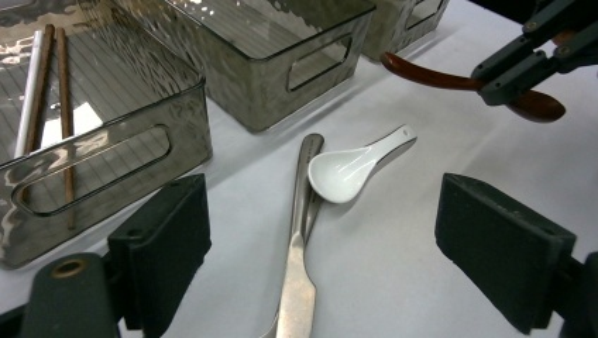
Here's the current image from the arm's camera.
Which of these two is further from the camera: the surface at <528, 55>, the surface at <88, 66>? the surface at <88, 66>
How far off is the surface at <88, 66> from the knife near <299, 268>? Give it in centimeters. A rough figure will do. Roughly 29 centimeters in a straight line.
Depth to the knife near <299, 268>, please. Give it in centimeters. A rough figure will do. Somewhere near 19 centimeters.
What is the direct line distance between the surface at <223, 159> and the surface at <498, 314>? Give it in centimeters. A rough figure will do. They're about 23 centimeters apart.
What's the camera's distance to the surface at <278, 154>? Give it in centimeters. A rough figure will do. The surface at <278, 154> sits about 26 centimeters away.
